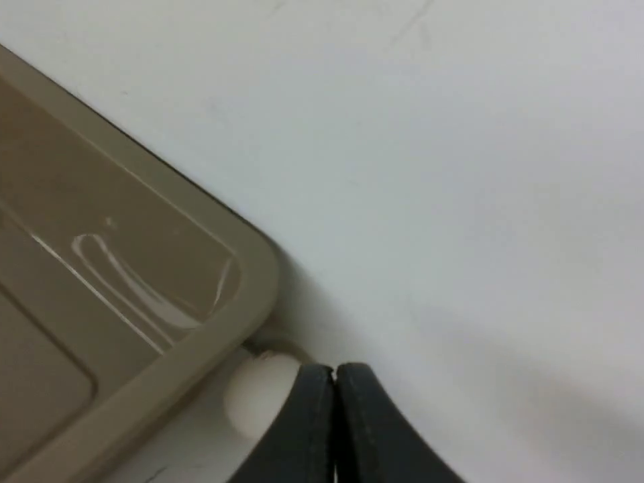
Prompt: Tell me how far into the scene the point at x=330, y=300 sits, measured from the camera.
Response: 10.1 inches.

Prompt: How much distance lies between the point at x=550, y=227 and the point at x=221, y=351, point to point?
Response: 4.4 inches.

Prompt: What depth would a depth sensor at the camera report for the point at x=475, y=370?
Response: 8.6 inches.

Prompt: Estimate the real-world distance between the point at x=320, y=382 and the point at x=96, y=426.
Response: 4.3 inches.

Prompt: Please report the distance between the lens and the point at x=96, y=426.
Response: 7.2 inches.

